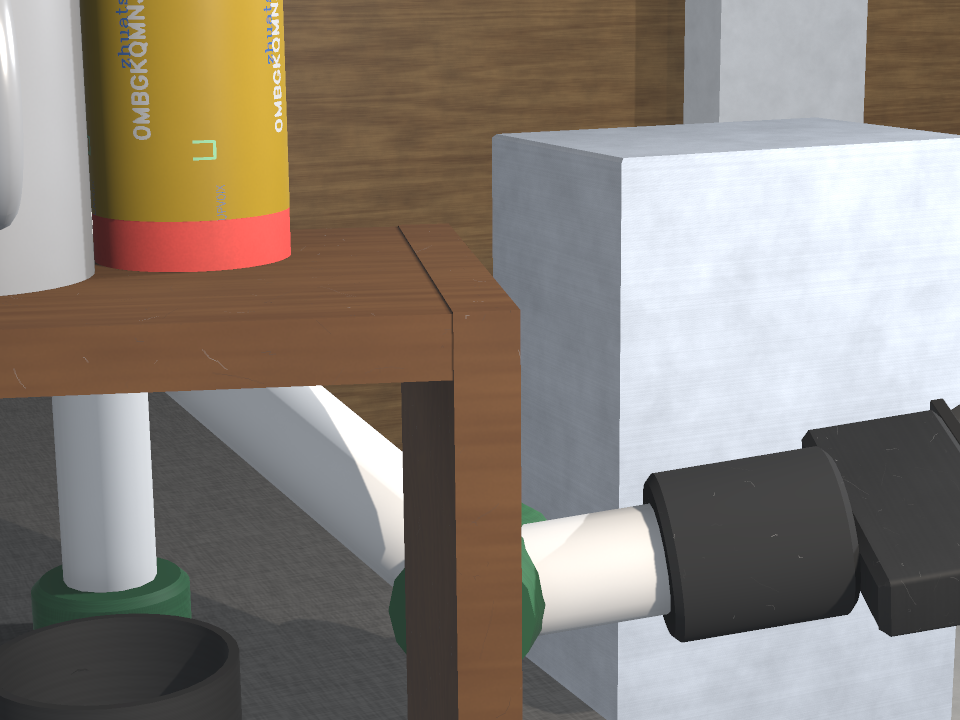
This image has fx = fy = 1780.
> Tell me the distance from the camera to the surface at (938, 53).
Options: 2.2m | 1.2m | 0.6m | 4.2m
4.2m
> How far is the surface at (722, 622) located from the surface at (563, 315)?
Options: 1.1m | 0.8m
1.1m
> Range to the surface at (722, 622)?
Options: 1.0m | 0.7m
0.7m
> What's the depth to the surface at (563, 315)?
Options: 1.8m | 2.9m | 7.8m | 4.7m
1.8m
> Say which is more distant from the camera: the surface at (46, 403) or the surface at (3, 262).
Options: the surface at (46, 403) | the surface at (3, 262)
the surface at (46, 403)
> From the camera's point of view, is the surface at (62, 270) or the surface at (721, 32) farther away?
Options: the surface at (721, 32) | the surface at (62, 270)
the surface at (721, 32)
